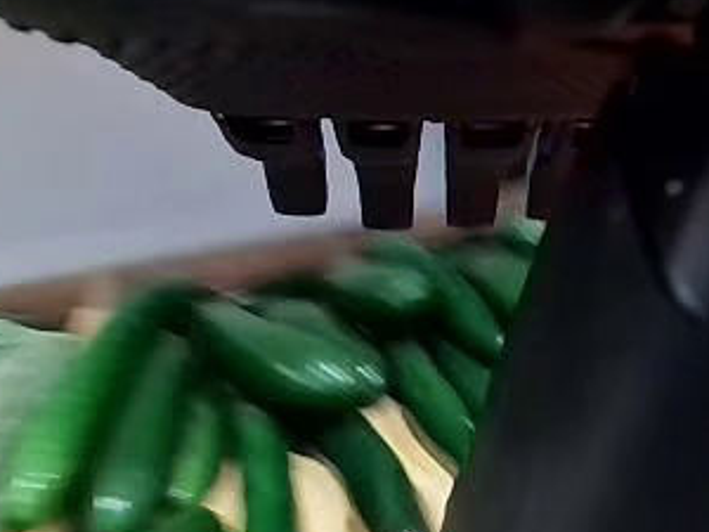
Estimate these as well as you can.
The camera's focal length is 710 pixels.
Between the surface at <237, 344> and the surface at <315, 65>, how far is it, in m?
0.320
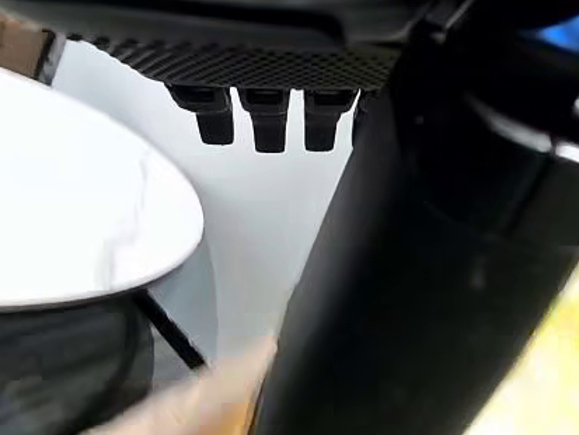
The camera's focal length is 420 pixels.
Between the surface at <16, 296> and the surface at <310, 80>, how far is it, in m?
0.495
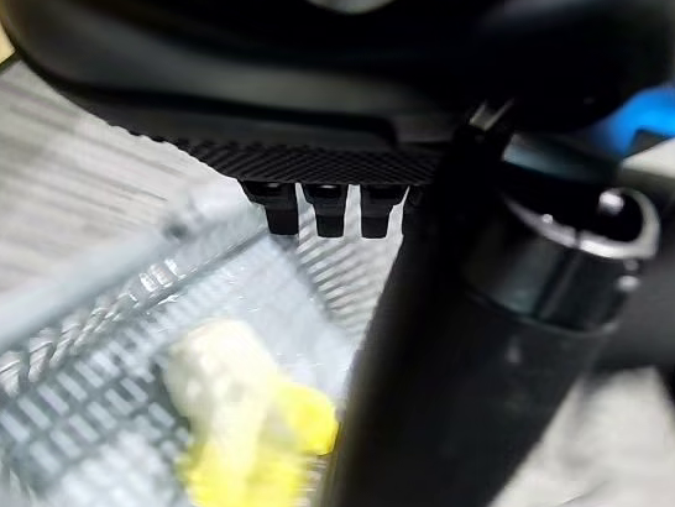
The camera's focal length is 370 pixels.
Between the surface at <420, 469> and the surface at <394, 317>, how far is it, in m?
0.028
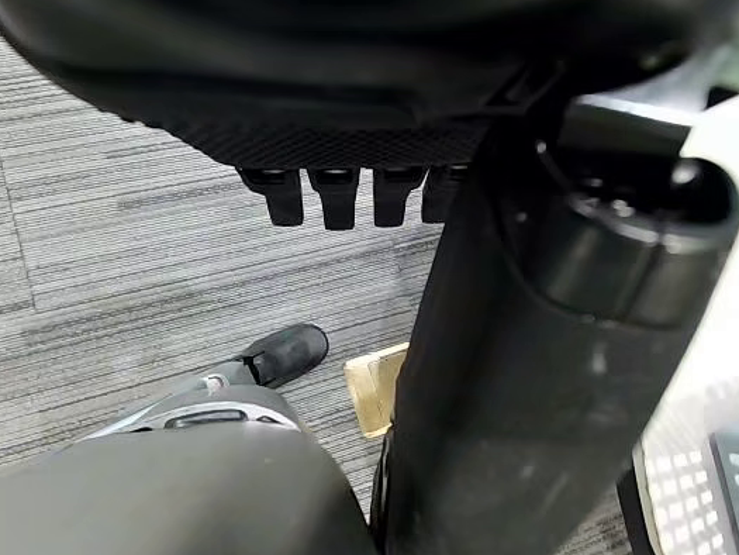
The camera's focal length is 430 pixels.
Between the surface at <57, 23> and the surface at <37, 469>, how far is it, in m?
0.118
